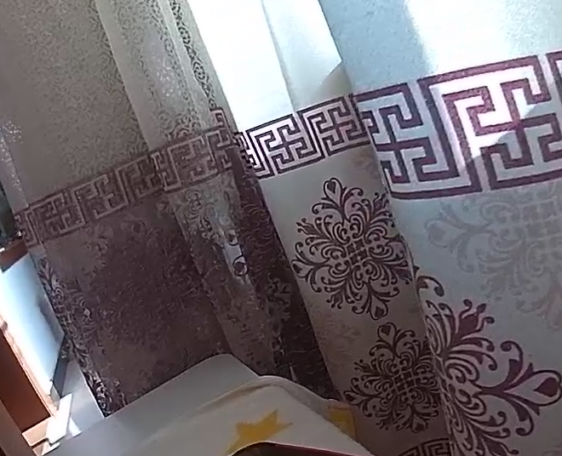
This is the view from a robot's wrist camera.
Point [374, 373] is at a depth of 531 mm.
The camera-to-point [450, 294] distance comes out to 225 mm.
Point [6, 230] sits 3255 mm from the camera.
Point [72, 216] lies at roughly 528 mm from the camera.
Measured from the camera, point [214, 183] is 522 mm away.
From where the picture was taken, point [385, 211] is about 497 mm away.
